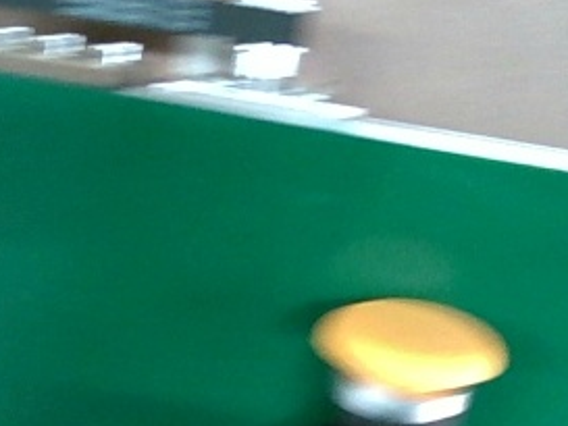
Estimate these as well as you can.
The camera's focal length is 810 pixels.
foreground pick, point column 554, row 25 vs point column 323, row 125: Point column 323, row 125.
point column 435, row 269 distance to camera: 20.8 centimeters.
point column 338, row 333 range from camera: 20.7 centimeters.
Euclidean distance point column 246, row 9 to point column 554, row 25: 10.0 centimeters.
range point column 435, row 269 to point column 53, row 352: 10.4 centimeters.
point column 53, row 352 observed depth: 21.4 centimeters.
